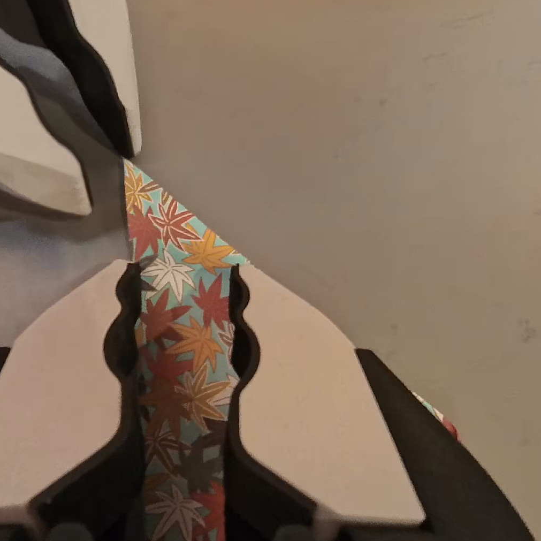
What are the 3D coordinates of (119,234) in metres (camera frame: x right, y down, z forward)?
(-0.054, -0.012, 0.143)

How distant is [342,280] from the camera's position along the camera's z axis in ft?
0.509

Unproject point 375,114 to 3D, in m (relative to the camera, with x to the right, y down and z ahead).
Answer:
(0.035, -0.056, 0.175)

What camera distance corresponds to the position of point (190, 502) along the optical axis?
12.5cm

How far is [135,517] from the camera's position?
120 mm

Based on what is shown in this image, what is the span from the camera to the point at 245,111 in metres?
0.165

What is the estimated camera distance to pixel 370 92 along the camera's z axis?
0.177m

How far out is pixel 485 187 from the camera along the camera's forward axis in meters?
0.175

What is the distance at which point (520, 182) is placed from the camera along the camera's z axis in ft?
0.586

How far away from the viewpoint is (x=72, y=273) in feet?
0.445

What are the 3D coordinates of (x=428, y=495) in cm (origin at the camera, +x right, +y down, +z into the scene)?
(2.3, 3.4, 6.9)

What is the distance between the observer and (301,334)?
9.9 centimetres
